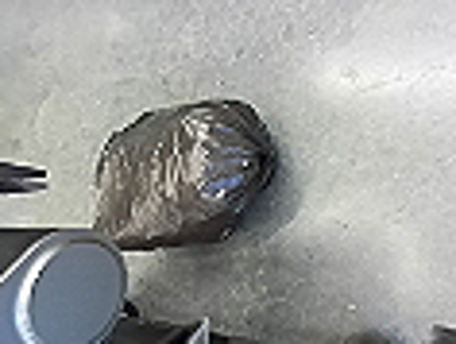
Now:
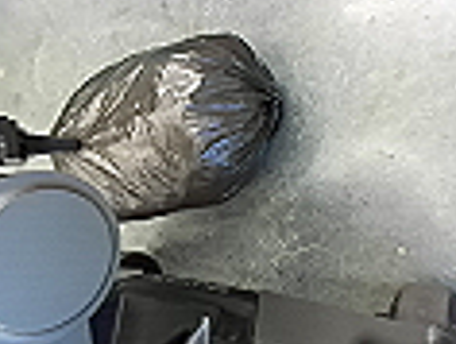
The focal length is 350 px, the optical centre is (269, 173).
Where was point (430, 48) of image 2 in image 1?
[376, 143]
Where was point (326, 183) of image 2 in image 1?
[293, 244]
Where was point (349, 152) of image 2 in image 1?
[312, 219]
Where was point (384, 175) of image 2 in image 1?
[339, 241]
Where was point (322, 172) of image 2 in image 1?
[290, 234]
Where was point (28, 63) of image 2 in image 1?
[32, 114]
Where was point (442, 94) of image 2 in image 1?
[384, 180]
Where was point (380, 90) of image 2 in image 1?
[337, 171]
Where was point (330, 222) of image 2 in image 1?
[294, 278]
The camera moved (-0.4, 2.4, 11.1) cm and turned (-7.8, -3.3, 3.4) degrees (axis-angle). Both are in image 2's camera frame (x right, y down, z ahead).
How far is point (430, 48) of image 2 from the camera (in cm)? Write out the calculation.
Same point in image 1: (376, 143)
Lens distortion: small
Without the rotation = (376, 143) rotated by (7.8, 3.3, -3.4) degrees = (398, 86)
Parallax in y = 86 - 48 = 38 px
Pixels from centre = 86 - 173 = -87 px
Depth = (focal length × move down - pixels from centre × move ahead) / parallax = (350 × 2.4 - (-87) × 11.1) / 38 = (840 - (-965.7)) / 38 = 1805.7 / 38 = 47.5 cm
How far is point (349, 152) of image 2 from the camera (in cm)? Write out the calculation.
Same point in image 1: (312, 219)
Lens distortion: small
Without the rotation = (312, 219) rotated by (7.8, 3.3, -3.4) degrees = (333, 168)
Parallax in x = 333 - 349 = -16 px
Pixels from centre = 333 - 269 = 64 px
Depth = (focal length × move right - pixels from centre × move ahead) / parallax = (350 × (-0.4) - 64 × 11.1) / (-16) = (-140 - 710.4) / (-16) = -850.4 / (-16) = 53.1 cm
